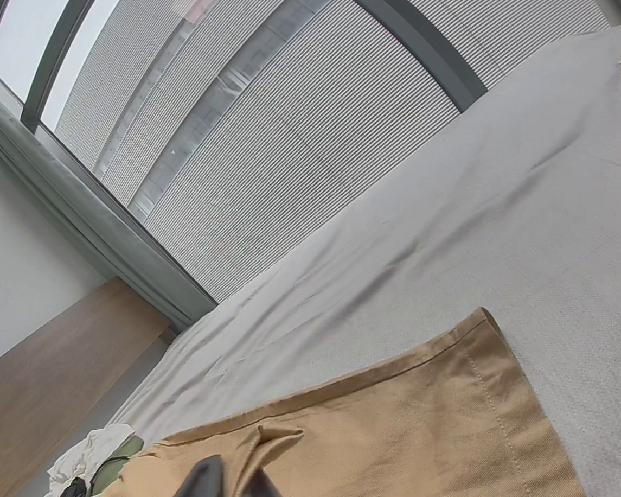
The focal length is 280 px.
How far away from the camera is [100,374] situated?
32.07 inches

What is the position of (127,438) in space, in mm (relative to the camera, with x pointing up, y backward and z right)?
(-357, -375, -334)

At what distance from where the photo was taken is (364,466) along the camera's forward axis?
0.436 feet

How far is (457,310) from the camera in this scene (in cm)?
21.0

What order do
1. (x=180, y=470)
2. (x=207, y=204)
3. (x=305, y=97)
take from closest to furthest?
(x=180, y=470) → (x=305, y=97) → (x=207, y=204)

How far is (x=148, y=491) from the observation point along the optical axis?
17.6 cm

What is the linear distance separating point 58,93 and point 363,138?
158.7cm

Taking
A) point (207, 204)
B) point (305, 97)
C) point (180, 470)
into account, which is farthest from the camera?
point (207, 204)

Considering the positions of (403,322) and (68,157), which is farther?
(68,157)

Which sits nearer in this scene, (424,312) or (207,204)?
(424,312)

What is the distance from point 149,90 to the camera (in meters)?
1.082

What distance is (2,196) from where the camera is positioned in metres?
0.935

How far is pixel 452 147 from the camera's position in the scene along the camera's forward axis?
0.618 metres

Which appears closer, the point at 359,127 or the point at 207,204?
the point at 359,127

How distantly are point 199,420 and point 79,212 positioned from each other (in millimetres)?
1274

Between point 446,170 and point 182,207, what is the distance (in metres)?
1.106

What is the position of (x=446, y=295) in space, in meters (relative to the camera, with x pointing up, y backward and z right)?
(-0.035, -0.234, 0.115)

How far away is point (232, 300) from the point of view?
1.055 meters

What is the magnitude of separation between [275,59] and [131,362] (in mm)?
1368

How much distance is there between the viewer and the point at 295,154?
112.1cm

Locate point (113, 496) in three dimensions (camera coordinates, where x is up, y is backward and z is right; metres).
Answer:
(-0.252, -0.166, -0.189)

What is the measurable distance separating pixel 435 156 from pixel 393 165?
431 mm

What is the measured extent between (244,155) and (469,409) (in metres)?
1.166
